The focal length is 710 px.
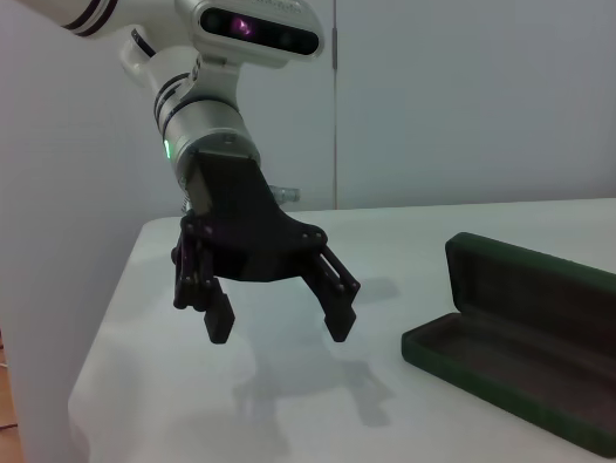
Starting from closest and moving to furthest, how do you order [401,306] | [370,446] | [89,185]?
[370,446]
[401,306]
[89,185]

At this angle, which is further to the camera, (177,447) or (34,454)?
(34,454)

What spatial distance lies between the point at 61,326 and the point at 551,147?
61.9cm

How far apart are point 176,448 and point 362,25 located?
0.532 meters

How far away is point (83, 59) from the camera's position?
2.399 ft

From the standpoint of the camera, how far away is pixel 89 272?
2.668 ft

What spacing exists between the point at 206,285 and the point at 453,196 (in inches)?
21.08

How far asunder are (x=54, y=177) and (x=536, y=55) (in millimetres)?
560

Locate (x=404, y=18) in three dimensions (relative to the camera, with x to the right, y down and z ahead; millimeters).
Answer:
(108, -238, 787)

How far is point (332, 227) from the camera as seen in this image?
0.746m

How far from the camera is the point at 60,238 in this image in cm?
79.4

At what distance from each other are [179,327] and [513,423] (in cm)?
25.0

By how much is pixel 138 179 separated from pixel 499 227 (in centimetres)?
39.5

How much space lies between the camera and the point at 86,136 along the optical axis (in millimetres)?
759

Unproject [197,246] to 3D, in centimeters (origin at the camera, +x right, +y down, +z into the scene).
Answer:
(-6.1, 0.8, 39.6)

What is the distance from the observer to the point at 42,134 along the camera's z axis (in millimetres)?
750

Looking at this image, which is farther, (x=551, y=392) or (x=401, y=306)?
(x=401, y=306)

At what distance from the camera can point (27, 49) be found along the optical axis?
0.717 meters

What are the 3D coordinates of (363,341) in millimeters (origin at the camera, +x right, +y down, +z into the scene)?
(41, 80, 516)

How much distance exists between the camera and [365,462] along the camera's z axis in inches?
15.38

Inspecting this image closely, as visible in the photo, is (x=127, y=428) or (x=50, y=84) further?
(x=50, y=84)

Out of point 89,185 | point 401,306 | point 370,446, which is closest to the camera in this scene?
point 370,446

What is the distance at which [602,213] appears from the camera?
0.807m
